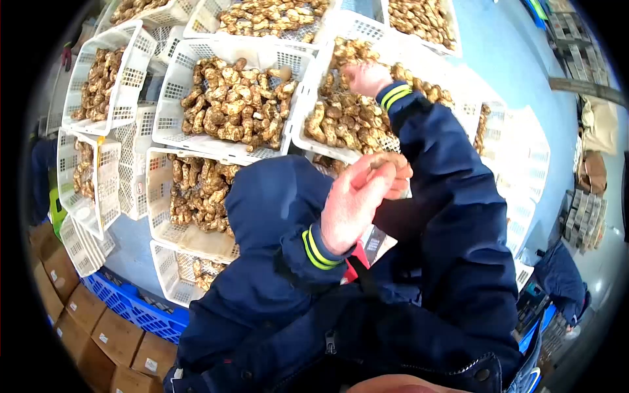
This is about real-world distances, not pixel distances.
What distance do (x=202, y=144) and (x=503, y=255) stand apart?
74.8 centimetres

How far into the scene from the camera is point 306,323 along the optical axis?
184mm

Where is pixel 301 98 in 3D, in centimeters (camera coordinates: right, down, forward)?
(-6.4, -22.6, 42.5)

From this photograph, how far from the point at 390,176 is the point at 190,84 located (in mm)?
743

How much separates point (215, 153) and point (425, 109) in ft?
1.776

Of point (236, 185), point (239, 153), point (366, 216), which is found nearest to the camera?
point (366, 216)

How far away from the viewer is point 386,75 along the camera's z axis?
0.334 m

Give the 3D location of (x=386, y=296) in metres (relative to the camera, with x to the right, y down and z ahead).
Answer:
(0.125, 0.218, 0.389)

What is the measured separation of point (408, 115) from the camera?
0.928 feet

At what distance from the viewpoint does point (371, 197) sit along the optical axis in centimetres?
21.0

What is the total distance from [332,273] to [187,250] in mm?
597

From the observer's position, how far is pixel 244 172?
27.4 centimetres

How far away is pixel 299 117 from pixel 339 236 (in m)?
0.310

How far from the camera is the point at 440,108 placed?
9.78 inches

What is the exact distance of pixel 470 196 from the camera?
221 mm

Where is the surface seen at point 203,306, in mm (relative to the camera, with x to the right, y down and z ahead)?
(-171, 149, 204)

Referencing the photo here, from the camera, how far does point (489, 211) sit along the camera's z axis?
0.676ft

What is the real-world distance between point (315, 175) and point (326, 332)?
0.220 meters

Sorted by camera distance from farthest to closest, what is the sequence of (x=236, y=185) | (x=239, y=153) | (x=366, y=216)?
(x=239, y=153), (x=236, y=185), (x=366, y=216)

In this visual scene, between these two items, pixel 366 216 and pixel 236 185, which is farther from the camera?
pixel 236 185

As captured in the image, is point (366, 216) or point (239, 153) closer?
point (366, 216)

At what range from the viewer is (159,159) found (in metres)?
0.509
